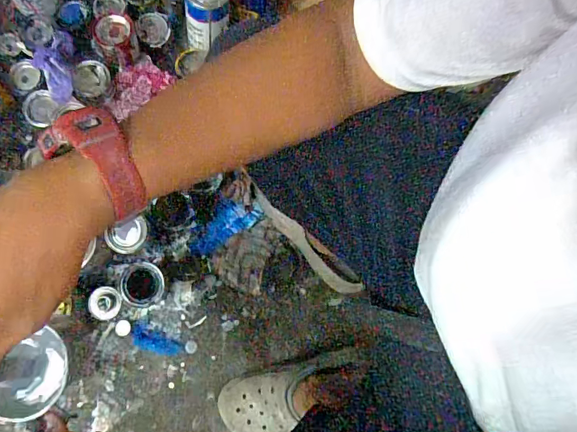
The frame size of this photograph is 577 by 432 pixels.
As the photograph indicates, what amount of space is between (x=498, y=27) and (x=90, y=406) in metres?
0.806

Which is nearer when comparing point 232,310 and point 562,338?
point 562,338

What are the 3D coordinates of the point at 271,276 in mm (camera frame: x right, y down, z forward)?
(-43, 116, 825)

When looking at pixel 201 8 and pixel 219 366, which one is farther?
pixel 219 366

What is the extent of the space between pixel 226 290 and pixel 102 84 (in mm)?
453

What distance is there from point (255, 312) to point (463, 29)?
64.5cm

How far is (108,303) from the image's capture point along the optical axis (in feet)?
2.169

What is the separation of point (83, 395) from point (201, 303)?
265mm

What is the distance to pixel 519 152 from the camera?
0.295 metres

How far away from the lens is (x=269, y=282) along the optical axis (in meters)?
0.824

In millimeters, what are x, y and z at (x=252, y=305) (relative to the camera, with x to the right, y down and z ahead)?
(-79, 170, 814)

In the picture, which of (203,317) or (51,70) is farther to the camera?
(203,317)

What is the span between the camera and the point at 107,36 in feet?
2.260

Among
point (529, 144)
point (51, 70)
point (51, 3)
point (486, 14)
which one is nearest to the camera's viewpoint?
point (486, 14)

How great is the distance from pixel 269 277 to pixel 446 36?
61.5cm

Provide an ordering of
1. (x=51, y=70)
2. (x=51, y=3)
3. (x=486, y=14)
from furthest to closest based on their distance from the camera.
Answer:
(x=51, y=3), (x=51, y=70), (x=486, y=14)

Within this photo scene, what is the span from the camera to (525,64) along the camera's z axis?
11.14 inches

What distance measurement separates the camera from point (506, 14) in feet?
0.830

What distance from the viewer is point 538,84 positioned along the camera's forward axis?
0.912 ft

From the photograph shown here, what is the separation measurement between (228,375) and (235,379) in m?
0.016

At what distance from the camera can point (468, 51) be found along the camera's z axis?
273 mm

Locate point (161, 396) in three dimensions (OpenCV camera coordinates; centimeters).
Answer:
(-24.2, 33.1, 76.3)

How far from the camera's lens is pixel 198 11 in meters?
0.681
